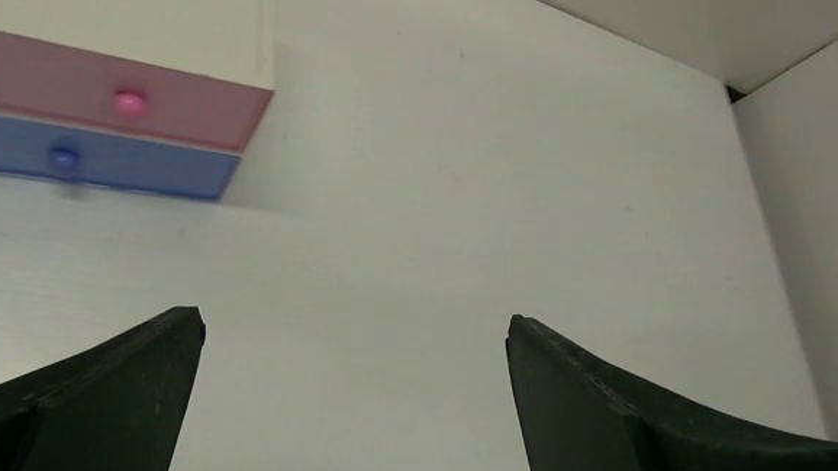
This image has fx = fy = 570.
The side-to-side move that centers the gripper on the drawers at pixel column 128, row 103 is 0.13 meters to the left.
Along the tool axis, the drawers at pixel column 128, row 103 sits beyond the tool tip by 0.18 meters.
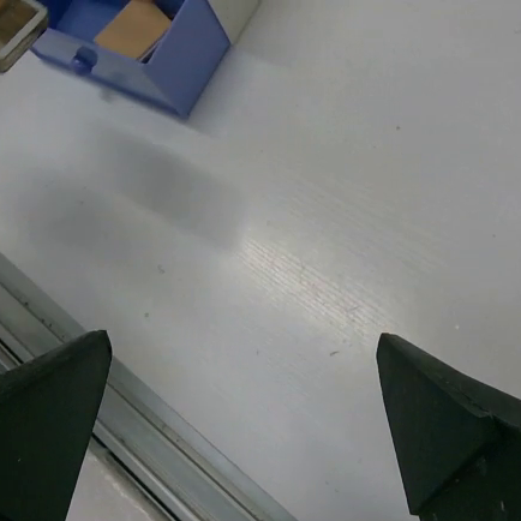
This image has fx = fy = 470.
The side-to-side move that centers the gripper on the blue drawer at pixel column 171, row 48 is 0.07 meters to the left.
Along the tool axis, the blue drawer at pixel column 171, row 48 sits beyond the tool tip by 0.30 meters.
